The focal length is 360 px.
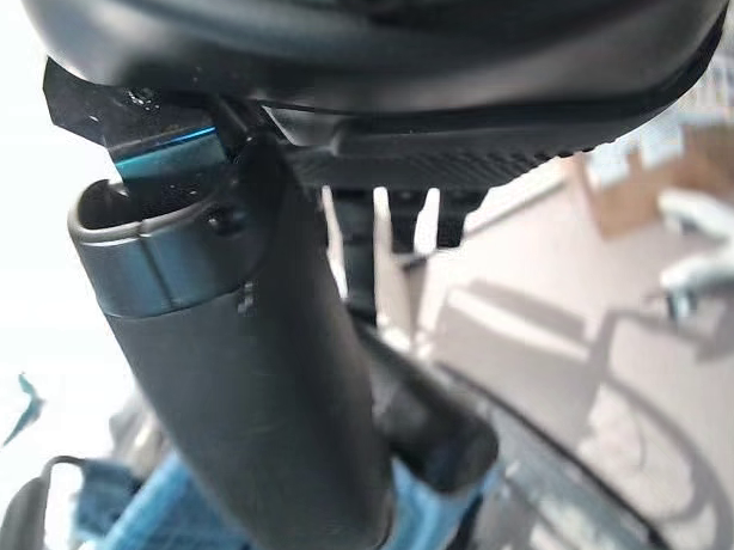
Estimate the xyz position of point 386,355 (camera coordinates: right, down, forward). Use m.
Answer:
(0.007, 0.029, 0.128)

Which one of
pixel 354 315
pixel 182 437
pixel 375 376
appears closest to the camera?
pixel 182 437

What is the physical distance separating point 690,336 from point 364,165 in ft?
2.86

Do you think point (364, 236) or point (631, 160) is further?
point (631, 160)

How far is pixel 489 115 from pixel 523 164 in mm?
23

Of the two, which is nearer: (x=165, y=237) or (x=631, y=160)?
(x=165, y=237)

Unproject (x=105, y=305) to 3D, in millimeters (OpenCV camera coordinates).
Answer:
(-41, 5, 58)

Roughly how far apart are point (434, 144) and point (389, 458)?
8.6 centimetres

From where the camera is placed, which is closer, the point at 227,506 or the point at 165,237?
the point at 165,237

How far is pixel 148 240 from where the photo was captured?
0.175 feet

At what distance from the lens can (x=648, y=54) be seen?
5.0cm

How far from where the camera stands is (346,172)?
88 mm

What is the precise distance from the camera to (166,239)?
0.178 ft

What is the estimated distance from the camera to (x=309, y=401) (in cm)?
7.2

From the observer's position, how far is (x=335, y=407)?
7.7cm

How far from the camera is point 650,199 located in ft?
2.73

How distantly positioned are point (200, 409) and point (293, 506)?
35 mm

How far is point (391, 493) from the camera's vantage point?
0.333ft

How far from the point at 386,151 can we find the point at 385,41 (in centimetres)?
2.3

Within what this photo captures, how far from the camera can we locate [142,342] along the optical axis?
0.198 ft

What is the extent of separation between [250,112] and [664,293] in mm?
958

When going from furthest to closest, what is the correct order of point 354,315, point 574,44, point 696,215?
point 696,215
point 354,315
point 574,44

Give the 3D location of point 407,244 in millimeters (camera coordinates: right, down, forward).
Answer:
(18, -13, 159)
